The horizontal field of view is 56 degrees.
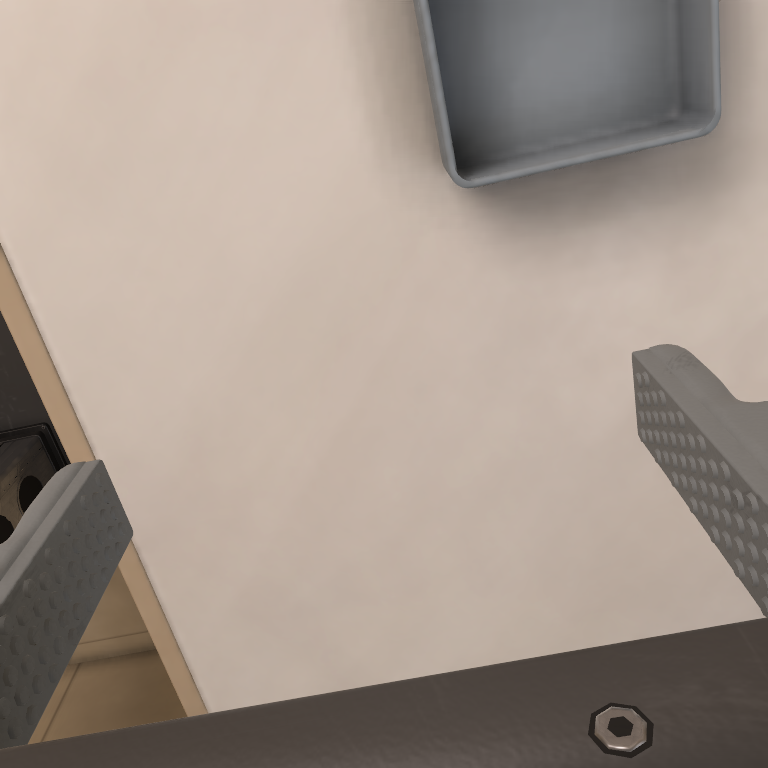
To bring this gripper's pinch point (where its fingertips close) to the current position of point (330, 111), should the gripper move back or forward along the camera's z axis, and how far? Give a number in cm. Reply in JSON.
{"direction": "forward", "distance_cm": 22.5}

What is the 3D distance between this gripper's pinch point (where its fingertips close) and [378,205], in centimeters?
26.9

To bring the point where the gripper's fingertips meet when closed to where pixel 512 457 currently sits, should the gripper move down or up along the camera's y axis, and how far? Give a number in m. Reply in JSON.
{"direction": "down", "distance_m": 0.034}

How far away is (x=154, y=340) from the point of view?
1.404ft

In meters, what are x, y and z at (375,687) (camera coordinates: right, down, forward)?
(-0.001, 0.027, 0.064)

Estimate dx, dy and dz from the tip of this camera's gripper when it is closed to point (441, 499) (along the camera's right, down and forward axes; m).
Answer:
(0.041, 0.063, 0.324)

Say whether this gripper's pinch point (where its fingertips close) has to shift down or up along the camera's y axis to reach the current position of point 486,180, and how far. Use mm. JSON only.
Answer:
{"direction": "up", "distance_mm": 112}

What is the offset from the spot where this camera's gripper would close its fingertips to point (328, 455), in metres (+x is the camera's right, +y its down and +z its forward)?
(-0.033, 0.033, 0.310)

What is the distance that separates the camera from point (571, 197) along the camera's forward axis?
397 millimetres

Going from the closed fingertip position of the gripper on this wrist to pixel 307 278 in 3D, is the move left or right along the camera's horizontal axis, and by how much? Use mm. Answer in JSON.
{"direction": "left", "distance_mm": 41}

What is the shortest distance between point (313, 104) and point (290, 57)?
0.081ft

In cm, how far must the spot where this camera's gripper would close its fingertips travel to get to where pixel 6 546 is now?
7.0

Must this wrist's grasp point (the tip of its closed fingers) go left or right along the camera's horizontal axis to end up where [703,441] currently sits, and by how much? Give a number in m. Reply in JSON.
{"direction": "right", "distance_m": 0.053}

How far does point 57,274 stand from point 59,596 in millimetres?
329

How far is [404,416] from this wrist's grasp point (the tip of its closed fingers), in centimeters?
29.9

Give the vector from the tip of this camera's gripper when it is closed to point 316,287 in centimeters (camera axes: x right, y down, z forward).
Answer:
(-3.6, -6.9, 26.4)

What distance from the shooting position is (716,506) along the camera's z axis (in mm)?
113

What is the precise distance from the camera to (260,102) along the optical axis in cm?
37.5

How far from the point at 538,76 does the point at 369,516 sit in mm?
285

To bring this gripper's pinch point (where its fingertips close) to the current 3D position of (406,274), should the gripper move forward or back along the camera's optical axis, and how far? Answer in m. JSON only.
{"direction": "forward", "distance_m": 0.261}
